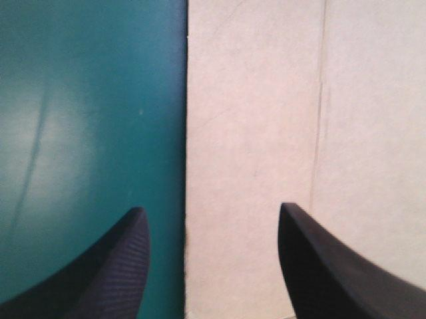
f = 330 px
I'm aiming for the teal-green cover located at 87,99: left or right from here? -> left
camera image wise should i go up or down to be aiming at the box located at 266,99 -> up
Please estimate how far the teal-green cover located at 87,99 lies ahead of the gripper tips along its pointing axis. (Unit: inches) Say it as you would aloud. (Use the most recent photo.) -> five inches
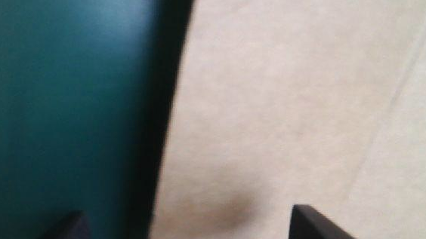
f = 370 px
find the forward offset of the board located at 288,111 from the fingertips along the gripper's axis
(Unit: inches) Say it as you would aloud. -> one inch
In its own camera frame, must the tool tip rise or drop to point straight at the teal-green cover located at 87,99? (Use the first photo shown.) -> up
